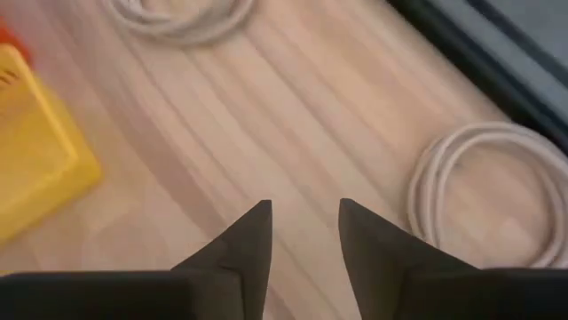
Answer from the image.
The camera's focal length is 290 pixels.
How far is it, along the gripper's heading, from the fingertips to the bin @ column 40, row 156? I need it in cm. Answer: approximately 13.5 centimeters
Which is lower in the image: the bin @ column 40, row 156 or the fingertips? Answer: the fingertips
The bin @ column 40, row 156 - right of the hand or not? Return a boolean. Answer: false
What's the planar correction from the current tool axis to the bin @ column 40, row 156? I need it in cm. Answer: left by 21.8 centimeters, down by 2.6 centimeters
